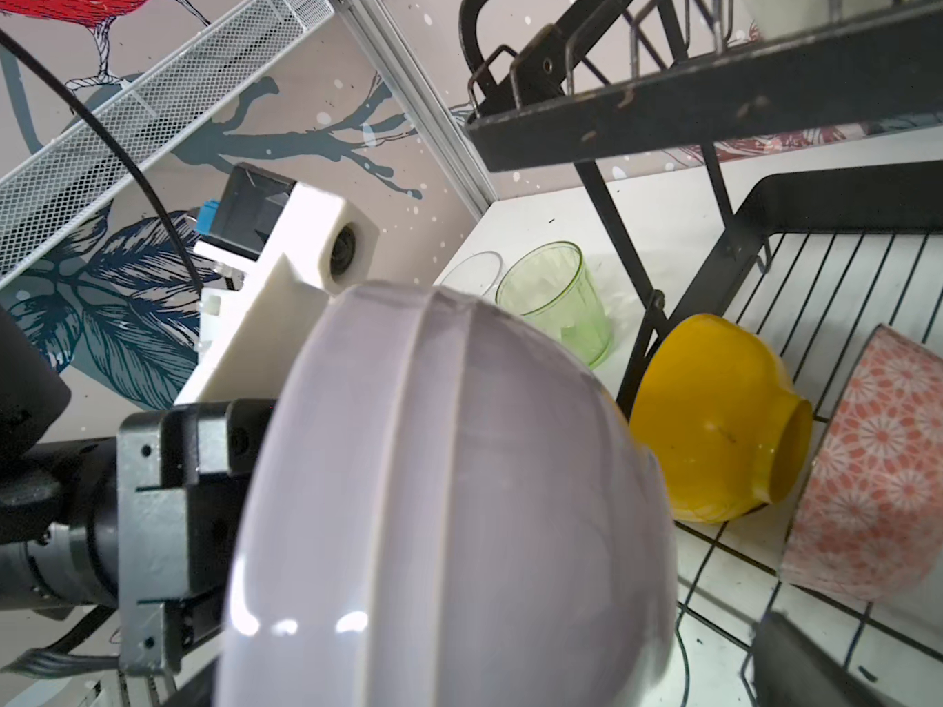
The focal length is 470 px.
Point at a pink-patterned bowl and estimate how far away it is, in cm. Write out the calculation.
Location: (903, 447)
Edges: (844, 595), (939, 357)
Size in the image = √((939 - 844)² + (595 - 357)²) = 256 px
Physical size ≈ 9.4 cm
Distance = focal length × physical size / size in the image = 470 × 9.4 / 256 = 17.3 cm
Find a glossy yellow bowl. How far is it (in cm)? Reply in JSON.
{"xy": [724, 421], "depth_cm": 21.6}
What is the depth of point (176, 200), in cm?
53.8
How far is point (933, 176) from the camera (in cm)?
27.9
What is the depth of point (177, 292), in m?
0.55
